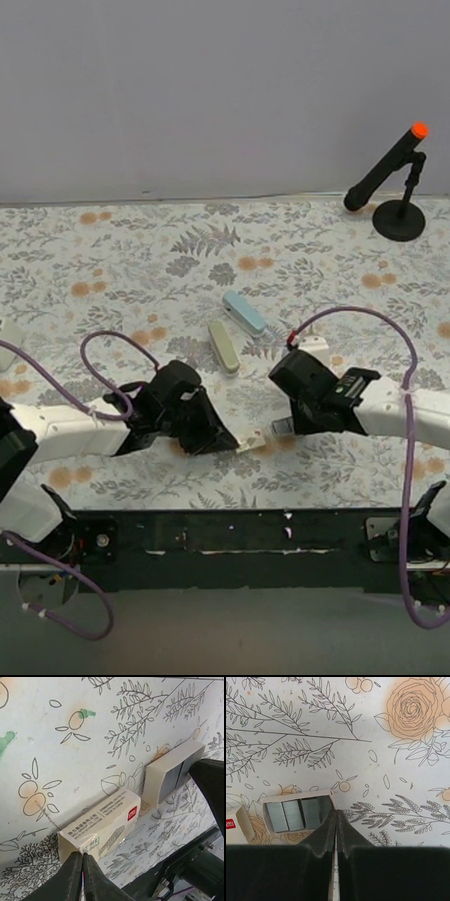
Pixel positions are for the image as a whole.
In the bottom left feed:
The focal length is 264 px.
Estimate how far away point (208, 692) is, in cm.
18.3
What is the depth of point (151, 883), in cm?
36.8
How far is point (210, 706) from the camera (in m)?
0.20
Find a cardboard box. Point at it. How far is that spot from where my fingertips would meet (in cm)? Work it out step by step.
Where the fingertips would meet: at (82, 858), depth ~ 14.9 cm
Cardboard box: at (100, 824), depth ~ 14.7 cm
Ahead = object depth - fingertip depth = 14.7 - 14.9 = -0.2 cm
Right of the fingertips ~ 1.0 cm
Down from the fingertips ~ -1.9 cm
Total distance = sqrt(ahead**2 + right**2 + down**2) = sqrt((-0.2)**2 + 1.0**2 + (-1.9)**2) = 2.2 cm
